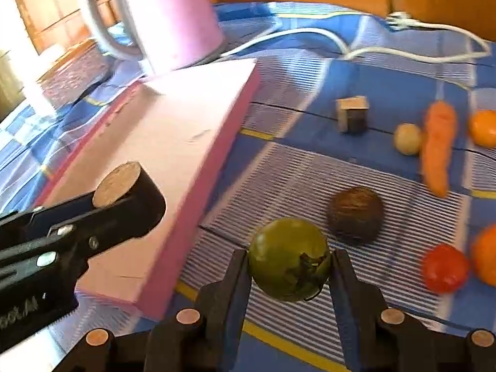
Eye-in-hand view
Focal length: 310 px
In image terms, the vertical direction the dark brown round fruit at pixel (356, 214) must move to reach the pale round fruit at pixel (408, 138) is up.
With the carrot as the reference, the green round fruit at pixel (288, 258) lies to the left in the picture.
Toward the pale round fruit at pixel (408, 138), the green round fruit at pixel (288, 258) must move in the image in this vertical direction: up.
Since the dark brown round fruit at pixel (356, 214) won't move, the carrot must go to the left in the image to meet it.
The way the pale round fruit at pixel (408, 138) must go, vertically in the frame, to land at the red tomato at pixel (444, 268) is down.
